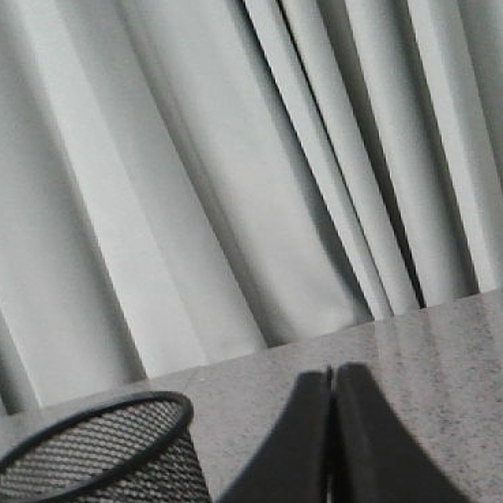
To center the gripper's aim on the bucket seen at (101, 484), which vertical direction in the camera picture? Return JSON.
Answer:
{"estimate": "down"}
What's the remaining forward stroke to the bucket, in inches? Return JSON.
Answer:
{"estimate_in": 4.3}
Do we move right or left to line up with the bucket? Return JSON.
Answer:
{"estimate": "left"}
